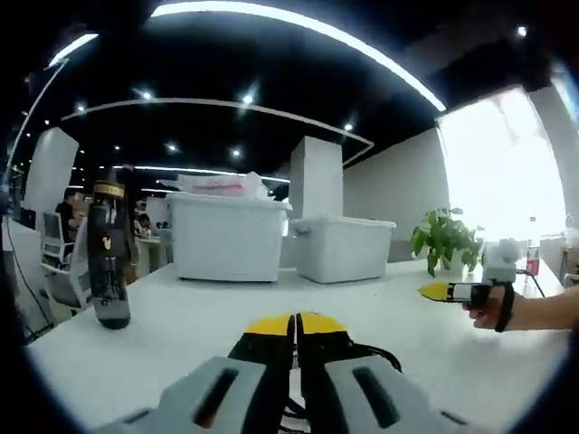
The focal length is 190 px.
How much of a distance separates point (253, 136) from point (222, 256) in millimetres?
3437

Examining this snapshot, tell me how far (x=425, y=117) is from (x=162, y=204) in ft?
23.130

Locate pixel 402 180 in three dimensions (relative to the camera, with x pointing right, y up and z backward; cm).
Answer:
(179.4, 67.6, -283.3)

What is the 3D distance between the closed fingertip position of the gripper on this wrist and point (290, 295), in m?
0.414

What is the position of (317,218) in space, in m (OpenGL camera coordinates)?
(0.072, 0.007, -0.655)

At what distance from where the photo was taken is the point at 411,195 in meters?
2.627

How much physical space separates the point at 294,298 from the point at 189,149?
4.475 meters

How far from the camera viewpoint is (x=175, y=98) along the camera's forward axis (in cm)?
190.0

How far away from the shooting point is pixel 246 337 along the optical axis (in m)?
0.072

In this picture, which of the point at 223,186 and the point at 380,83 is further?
the point at 380,83

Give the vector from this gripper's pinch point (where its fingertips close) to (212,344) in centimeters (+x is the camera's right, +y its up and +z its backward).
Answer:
(-11.8, -12.9, -8.8)

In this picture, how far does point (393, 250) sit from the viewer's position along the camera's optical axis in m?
2.879

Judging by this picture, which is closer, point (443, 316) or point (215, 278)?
point (443, 316)

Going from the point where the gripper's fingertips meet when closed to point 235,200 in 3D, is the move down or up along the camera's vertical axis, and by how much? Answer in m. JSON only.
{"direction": "up", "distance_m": 0.111}

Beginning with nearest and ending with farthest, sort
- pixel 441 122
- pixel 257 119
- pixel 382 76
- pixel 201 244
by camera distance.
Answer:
pixel 201 244 < pixel 382 76 < pixel 441 122 < pixel 257 119

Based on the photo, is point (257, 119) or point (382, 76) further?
point (257, 119)

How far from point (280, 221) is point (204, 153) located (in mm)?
4233

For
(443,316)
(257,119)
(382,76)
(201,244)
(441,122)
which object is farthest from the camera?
(257,119)

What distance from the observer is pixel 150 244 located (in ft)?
6.286

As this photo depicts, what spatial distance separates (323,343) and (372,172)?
3.982m

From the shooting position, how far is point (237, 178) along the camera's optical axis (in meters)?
0.585

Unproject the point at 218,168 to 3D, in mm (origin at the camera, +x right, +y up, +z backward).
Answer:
(-2069, 1375, -4663)

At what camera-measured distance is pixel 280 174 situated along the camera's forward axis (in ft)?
16.683

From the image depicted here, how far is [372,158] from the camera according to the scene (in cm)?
360.5

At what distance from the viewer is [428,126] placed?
2331 mm

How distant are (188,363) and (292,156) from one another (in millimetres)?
3622

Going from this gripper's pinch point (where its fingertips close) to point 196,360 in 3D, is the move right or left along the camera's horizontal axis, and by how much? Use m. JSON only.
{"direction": "left", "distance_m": 0.122}
